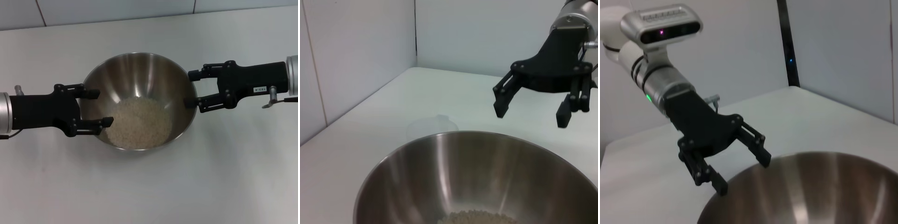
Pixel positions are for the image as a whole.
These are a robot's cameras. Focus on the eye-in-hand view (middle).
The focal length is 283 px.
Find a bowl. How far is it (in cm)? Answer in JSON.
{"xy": [463, 177], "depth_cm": 35.4}
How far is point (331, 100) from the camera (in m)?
0.532
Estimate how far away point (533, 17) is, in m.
0.702
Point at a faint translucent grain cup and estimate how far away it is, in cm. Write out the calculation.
Pixel: (432, 128)
Edges: (406, 131), (452, 121)
Apparent span = √((452 − 406)² + (131 − 121)²) = 47 px
Physical span ≈ 9.4 cm
Distance = focal length × physical span / apparent span = 283 × 9.4 / 47 = 56.6 cm
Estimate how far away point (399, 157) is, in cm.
30.9
